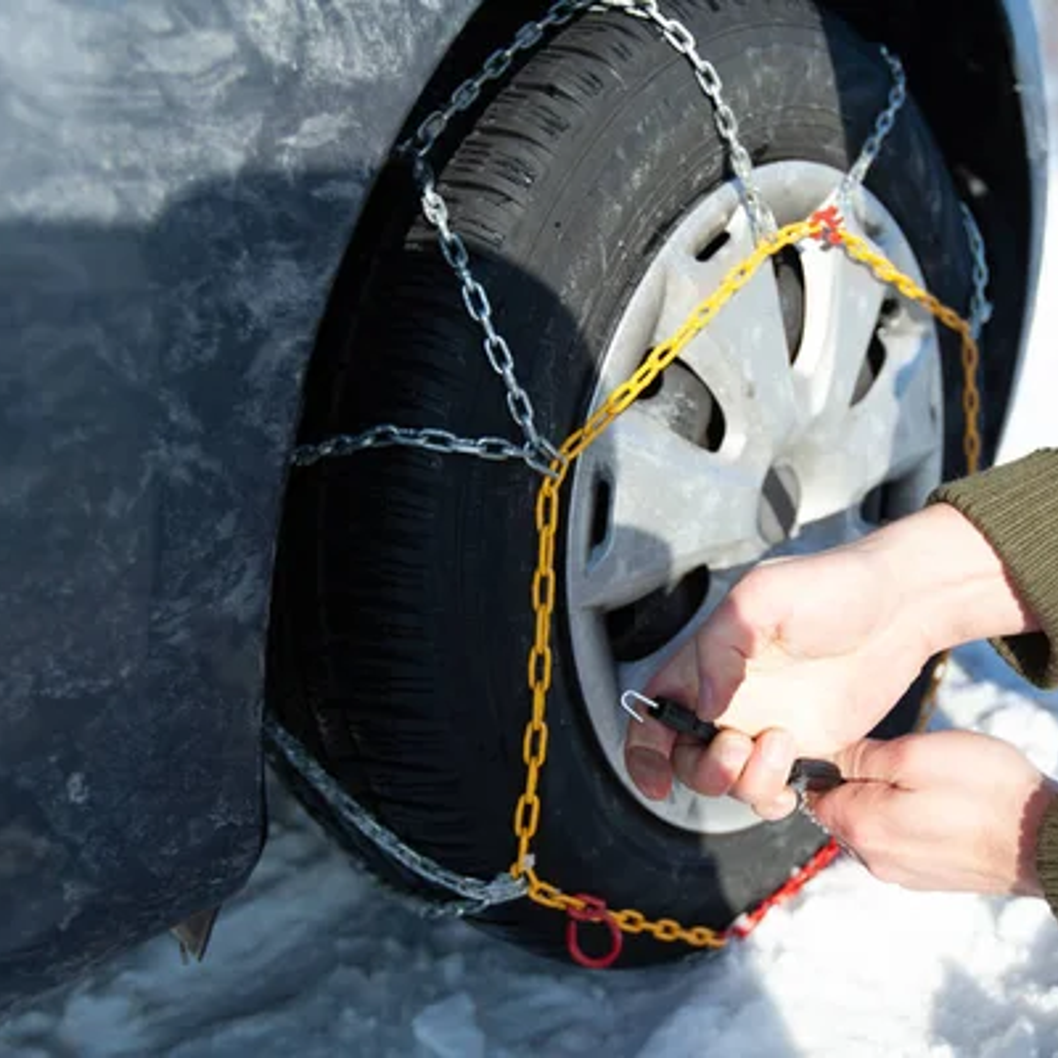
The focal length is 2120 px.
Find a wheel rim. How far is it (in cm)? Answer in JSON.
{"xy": [744, 443], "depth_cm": 125.2}
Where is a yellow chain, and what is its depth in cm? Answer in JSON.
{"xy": [554, 517], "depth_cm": 111.2}
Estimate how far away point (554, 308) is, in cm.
109.6
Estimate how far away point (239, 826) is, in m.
0.988
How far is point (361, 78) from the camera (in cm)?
95.7
